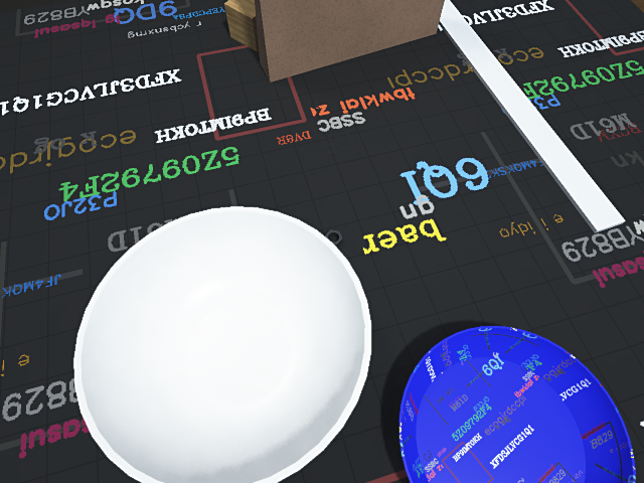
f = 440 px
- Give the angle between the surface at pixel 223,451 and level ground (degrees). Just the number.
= 45
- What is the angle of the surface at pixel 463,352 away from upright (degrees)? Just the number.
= 36
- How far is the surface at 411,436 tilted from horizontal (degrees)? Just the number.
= 54
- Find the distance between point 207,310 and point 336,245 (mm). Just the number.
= 84
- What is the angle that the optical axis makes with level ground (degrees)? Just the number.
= 61
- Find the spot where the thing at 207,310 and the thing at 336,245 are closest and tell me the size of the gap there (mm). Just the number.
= 28
